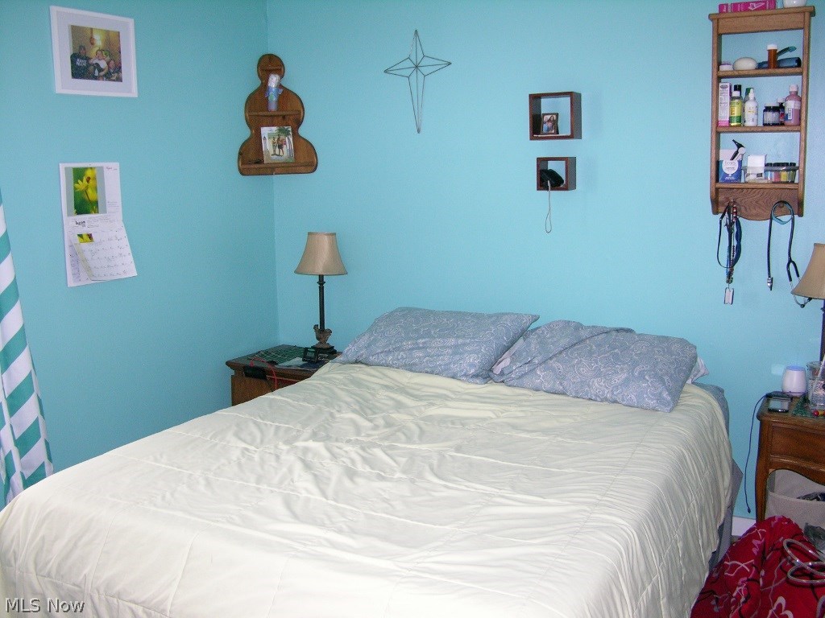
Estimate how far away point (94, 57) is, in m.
3.245
